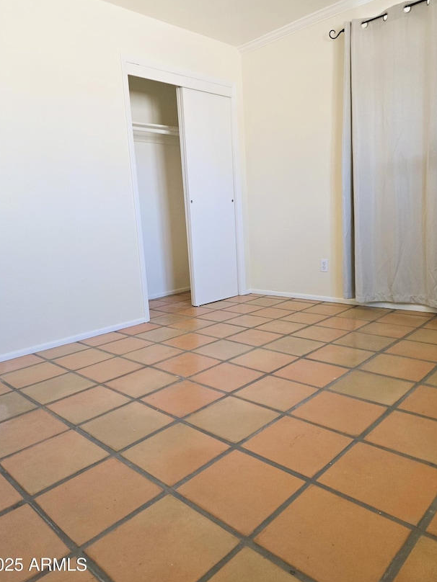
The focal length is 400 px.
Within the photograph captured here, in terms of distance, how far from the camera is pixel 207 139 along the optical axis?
11.5ft

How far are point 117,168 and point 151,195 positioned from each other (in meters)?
1.12

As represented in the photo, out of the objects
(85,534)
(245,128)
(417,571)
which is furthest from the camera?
(245,128)

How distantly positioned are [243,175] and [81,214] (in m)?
1.73

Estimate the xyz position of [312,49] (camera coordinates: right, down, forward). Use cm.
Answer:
(76, -195, 320)

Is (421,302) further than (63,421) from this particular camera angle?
Yes

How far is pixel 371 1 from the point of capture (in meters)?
2.81

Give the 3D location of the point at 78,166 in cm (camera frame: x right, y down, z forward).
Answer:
(-94, -84, 264)

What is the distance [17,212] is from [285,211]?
220cm

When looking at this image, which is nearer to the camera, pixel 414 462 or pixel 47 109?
pixel 414 462

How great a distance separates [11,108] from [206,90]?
5.56 feet

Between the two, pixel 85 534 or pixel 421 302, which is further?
pixel 421 302

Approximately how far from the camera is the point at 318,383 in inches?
72.0

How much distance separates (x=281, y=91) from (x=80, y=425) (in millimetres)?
3124

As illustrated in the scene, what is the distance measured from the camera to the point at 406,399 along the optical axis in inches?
64.3

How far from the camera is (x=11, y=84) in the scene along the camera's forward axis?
7.59ft

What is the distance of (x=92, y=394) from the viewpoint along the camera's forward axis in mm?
1880

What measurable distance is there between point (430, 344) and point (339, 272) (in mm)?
1209

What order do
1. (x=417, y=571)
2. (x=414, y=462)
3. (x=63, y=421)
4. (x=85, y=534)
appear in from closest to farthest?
(x=417, y=571) → (x=85, y=534) → (x=414, y=462) → (x=63, y=421)

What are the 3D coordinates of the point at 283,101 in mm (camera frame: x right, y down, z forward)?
(560, -1645, 3449)

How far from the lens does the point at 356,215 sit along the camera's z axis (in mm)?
2988

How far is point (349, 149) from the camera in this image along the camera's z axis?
2987mm

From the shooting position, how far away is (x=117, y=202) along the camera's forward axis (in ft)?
9.47
